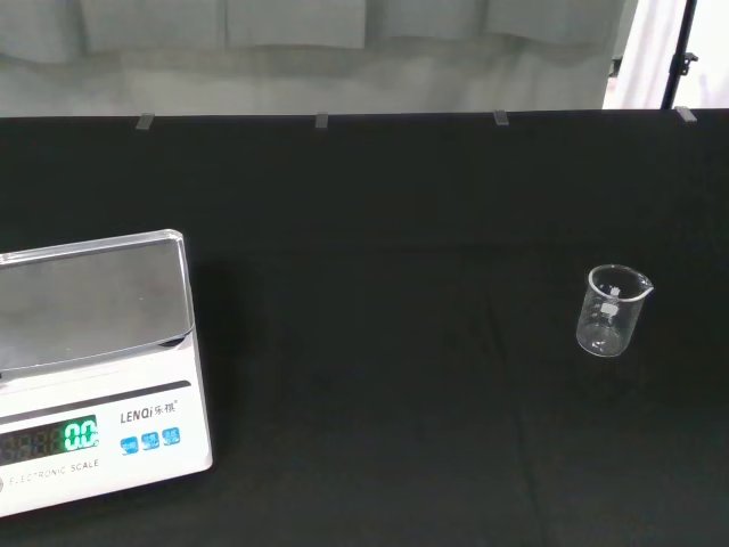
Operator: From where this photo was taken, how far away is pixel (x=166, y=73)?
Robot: Roughly 125.5 cm.
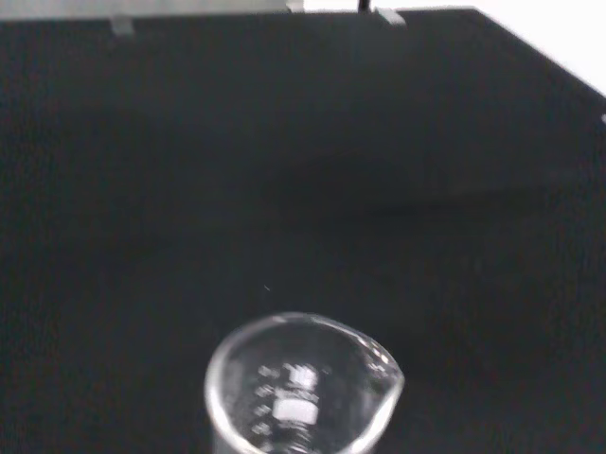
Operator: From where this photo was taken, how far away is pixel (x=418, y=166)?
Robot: Roughly 41.2 cm.
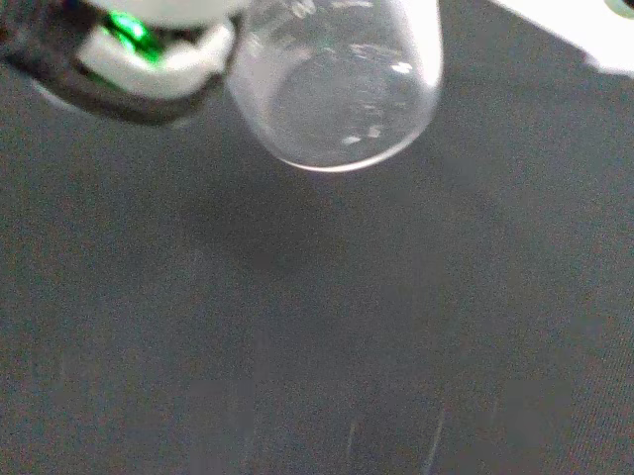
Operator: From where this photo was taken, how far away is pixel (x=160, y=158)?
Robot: Roughly 25.4 cm.
